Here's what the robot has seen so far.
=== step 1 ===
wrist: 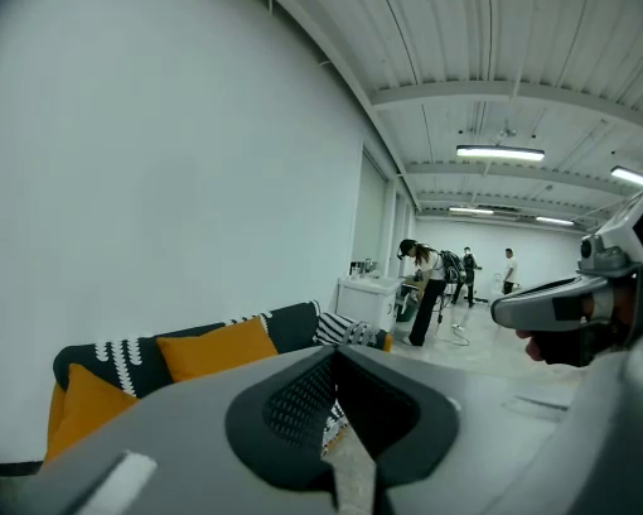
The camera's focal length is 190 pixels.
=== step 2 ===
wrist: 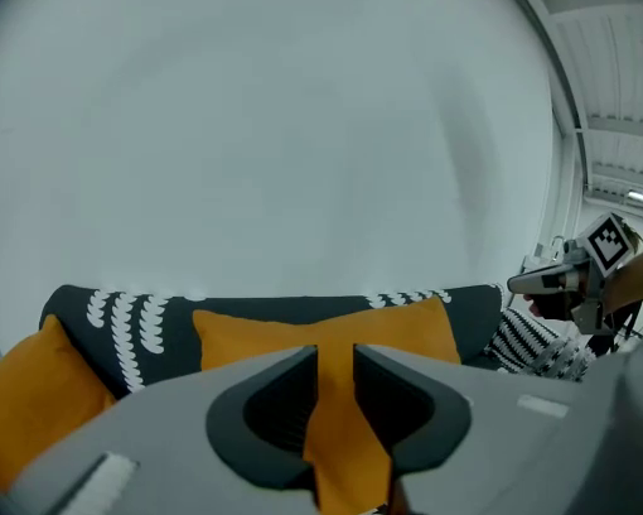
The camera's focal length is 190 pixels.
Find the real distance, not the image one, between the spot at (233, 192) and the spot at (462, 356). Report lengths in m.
Approx. 0.89 m.
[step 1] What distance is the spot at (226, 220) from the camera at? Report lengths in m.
Approx. 0.93 m.
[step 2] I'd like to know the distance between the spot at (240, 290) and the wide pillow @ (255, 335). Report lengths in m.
Approx. 0.13 m.
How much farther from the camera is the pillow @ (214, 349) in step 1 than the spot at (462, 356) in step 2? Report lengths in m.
0.17 m.
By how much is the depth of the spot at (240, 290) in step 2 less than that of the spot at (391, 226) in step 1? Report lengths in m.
3.07 m.
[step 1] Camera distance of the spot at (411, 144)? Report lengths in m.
Approx. 2.58 m.
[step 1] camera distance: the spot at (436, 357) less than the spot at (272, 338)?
No.
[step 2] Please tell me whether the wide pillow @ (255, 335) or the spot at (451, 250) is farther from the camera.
The spot at (451, 250).
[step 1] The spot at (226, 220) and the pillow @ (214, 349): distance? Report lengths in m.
Approx. 0.61 m.
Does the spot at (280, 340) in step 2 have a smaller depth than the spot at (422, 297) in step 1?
Yes.
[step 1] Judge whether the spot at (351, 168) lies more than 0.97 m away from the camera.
Yes.
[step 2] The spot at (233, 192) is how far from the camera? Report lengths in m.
Approx. 0.32 m.
